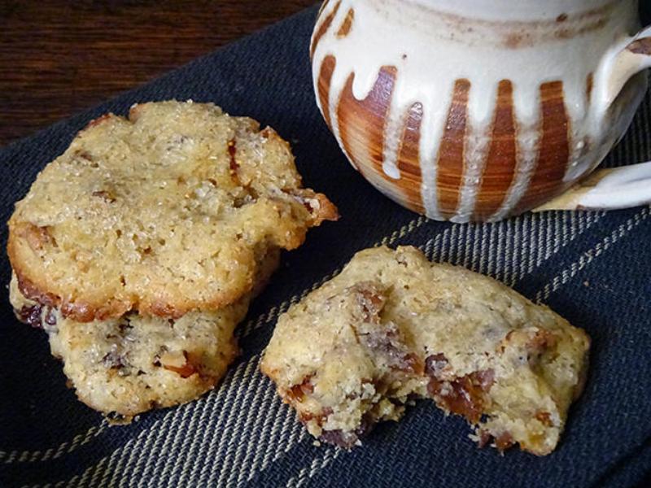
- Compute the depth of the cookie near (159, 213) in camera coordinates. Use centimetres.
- 29.0 centimetres
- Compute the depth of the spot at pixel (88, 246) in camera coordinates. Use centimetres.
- 28.6 centimetres
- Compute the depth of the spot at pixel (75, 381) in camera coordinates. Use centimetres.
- 28.3 centimetres
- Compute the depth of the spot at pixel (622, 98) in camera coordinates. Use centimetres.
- 28.4 centimetres
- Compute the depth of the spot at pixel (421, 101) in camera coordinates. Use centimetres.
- 28.0 centimetres
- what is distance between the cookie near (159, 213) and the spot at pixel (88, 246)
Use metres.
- 0.017 metres
